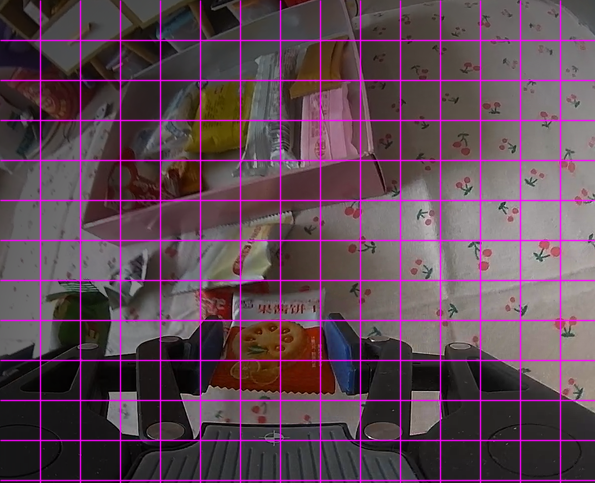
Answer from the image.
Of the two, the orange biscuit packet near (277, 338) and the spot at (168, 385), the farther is the orange biscuit packet near (277, 338).
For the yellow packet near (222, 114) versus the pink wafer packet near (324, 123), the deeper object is the yellow packet.
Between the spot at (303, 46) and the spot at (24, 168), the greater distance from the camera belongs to the spot at (24, 168).
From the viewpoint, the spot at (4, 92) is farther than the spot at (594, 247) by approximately 110.1 centimetres.
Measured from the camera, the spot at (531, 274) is 17.9 centimetres away.
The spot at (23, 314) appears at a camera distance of 36.1 centimetres.
